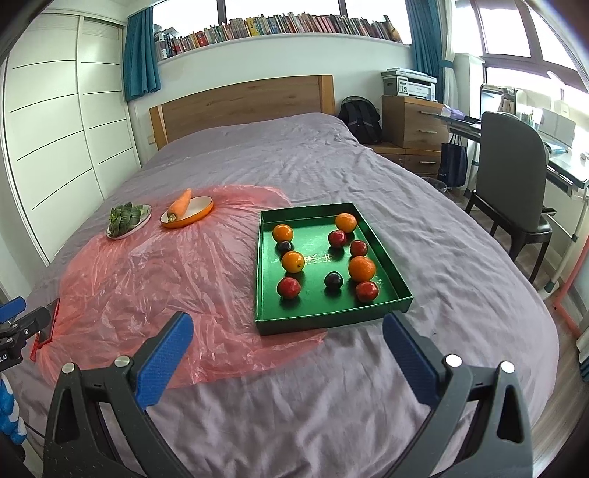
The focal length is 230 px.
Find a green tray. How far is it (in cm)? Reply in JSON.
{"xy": [316, 307], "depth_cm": 32.0}
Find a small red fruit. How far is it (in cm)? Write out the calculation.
Position in the image: (289, 288)
Opposite edges: (280, 280), (296, 296)
Span in pixels = √((296 - 280)² + (296 - 280)²) = 23 px
Real span ≈ 3.3 cm
Depth = focal length · real span / span in pixels = 230 · 3.3 / 23 = 33.0 cm
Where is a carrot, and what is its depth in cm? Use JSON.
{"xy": [179, 208], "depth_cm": 59.1}
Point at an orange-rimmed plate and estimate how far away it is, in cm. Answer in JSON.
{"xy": [201, 204], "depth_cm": 65.5}
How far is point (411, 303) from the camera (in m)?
0.297
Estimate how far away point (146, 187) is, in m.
0.905
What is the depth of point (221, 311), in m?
0.322
